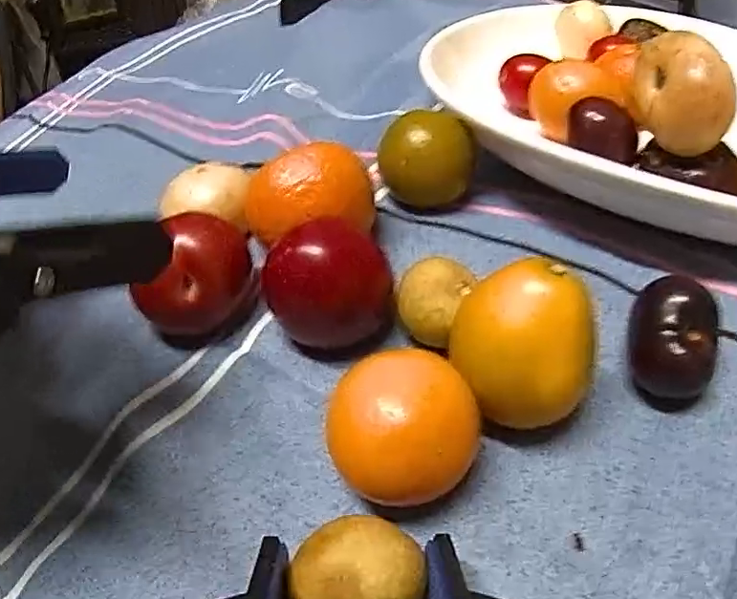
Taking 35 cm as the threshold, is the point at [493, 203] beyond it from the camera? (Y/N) N
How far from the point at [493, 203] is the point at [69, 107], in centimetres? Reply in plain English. I'd say 34.8 cm.
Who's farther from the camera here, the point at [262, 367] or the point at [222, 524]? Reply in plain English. The point at [262, 367] is further.
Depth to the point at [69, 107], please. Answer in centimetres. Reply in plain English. The depth is 39.9 cm.
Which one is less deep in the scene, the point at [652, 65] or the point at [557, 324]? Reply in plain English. It's the point at [557, 324].
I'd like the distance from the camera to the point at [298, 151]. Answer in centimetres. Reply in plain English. Around 19.6 cm.
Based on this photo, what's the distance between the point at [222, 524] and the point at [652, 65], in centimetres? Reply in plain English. About 19.8 cm, straight-line.
